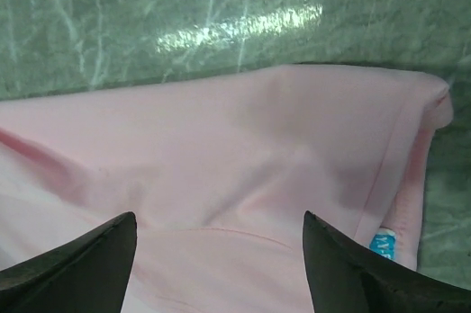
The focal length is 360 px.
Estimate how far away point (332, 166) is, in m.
0.186
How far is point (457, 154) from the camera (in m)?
0.158
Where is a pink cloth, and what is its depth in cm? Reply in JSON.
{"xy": [220, 161], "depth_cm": 21.6}
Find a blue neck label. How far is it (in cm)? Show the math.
Location: (382, 244)
Opposite edges: (375, 237), (395, 247)
Size in pixels = sqrt((395 - 375)^2 + (247 - 237)^2) = 22 px
Actual size ≈ 1.1 cm
Depth = focal length * actual size / size in pixels = 360 * 1.1 / 22 = 18.0 cm
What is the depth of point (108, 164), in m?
0.259
